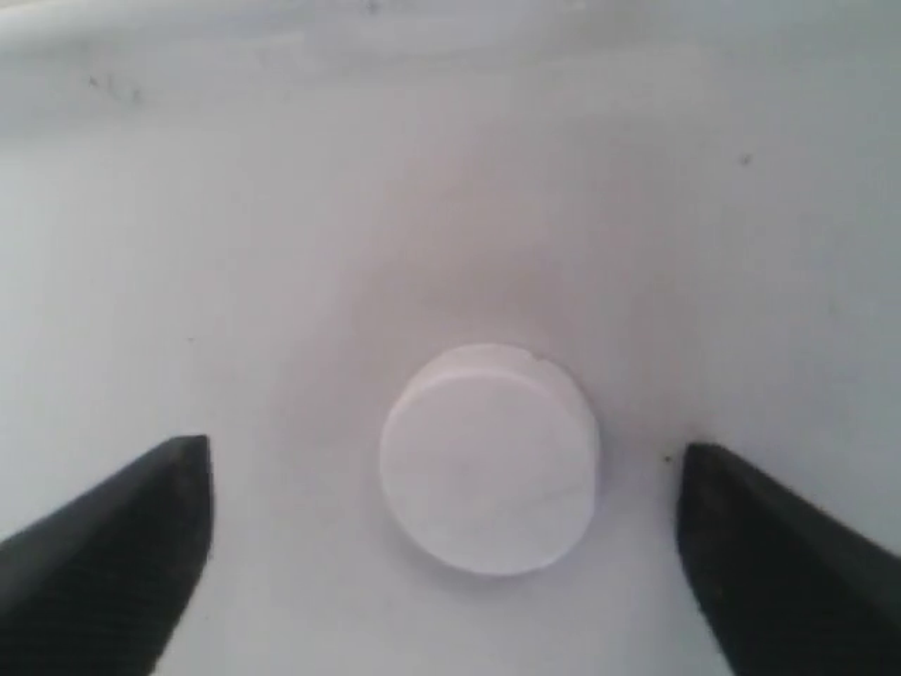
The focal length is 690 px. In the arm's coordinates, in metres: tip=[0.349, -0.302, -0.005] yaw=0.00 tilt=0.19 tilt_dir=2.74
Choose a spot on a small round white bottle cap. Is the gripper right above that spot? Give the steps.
Small round white bottle cap: pixel (490, 458)
Going straight down, the gripper lands at: (461, 477)
Error right in the picture ≈ 0.006 m
Error up in the picture ≈ 0.004 m
Picture right, in the arm's axes = (cos(yaw), sin(yaw)) = (cos(0.00), sin(0.00)) = (1.000, 0.000)
Picture up, in the arm's axes = (-sin(yaw), cos(yaw)) = (0.000, 1.000)
Move = error right · picture right + error up · picture up = 0.006 · (1.000, 0.000) + 0.004 · (0.000, 1.000) = (0.006, 0.004) m
New position = tip + move = (0.349, -0.302) + (0.006, 0.004) = (0.355, -0.298) m
Length of the move = √(0.006² + 0.004²) = 0.007 m
Lined up (within 0.02 m)? 0.007 < 0.02, so yes
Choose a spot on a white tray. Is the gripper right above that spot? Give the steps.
White tray: pixel (452, 169)
Going straight down, the gripper lands at: (461, 477)
Error right in the picture ≈ -0.003 m
Error up in the picture ≈ 0.053 m
Picture right, in the arm's axes = (cos(yaw), sin(yaw)) = (cos(0.00), sin(0.00)) = (1.000, 0.000)
Picture up, in the arm's axes = (-sin(yaw), cos(yaw)) = (0.000, 1.000)
Move = error right · picture right + error up · picture up = -0.003 · (1.000, 0.000) + 0.053 · (0.000, 1.000) = (-0.003, 0.053) m
New position = tip + move = (0.349, -0.302) + (-0.003, 0.053) = (0.346, -0.249) m
Length of the move = √((-0.003)² + 0.053²) = 0.053 m
Lined up (within 0.02 m)? 0.053 ≥ 0.02, so no
